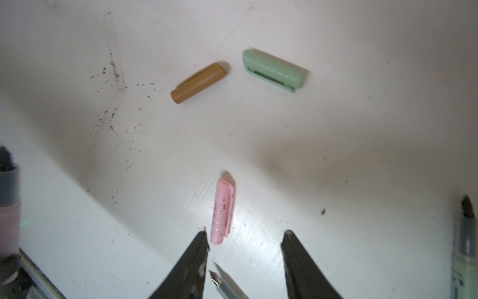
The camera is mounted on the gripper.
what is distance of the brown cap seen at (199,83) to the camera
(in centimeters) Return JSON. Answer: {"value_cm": 15.9}
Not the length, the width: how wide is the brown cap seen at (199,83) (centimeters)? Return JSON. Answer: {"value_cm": 1.7}
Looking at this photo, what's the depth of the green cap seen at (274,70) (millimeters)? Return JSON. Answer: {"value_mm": 144}
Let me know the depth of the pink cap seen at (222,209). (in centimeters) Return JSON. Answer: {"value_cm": 16.4}
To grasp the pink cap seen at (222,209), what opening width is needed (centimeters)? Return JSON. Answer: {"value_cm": 1.8}
